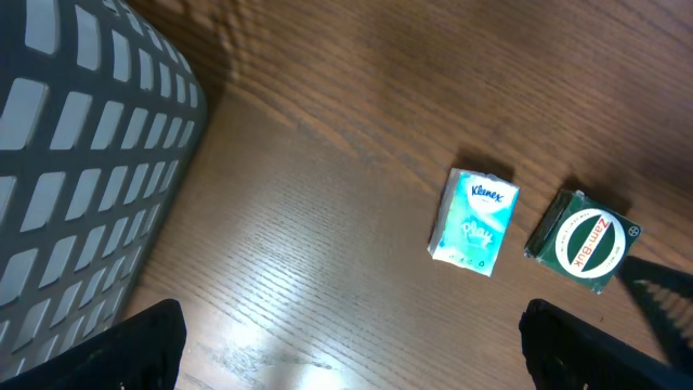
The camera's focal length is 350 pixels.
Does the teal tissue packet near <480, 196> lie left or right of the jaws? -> Right.
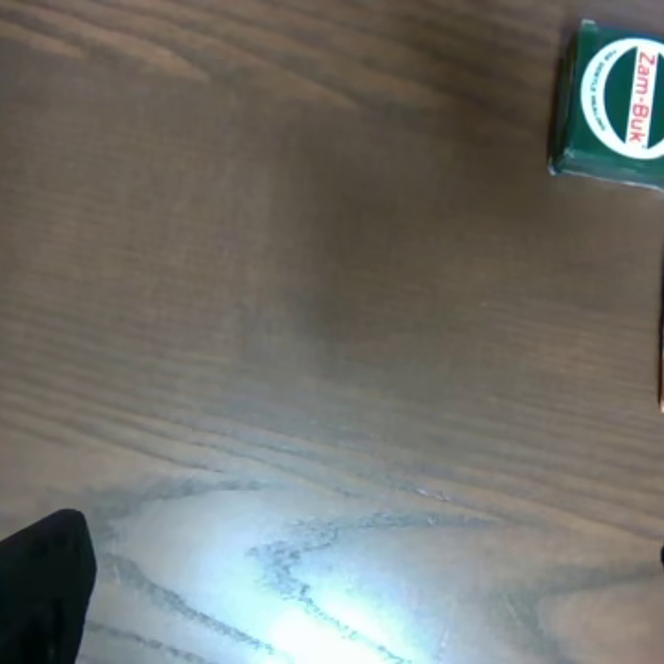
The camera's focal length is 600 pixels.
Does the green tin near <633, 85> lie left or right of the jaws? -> Right.
